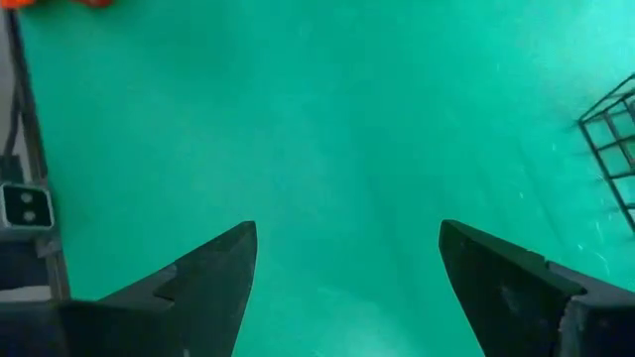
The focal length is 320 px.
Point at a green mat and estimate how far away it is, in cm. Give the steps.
Pixel: (346, 228)
Opposite edges: (52, 178), (601, 178)
Span in pixels = 601 - 52 = 549 px
Real span: about 56.6 cm
Distance from the camera = focal length * real span / span in pixels = 320 * 56.6 / 549 = 33.0 cm
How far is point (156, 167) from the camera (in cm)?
34.1
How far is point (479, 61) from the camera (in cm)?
34.1
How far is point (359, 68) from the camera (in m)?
0.35
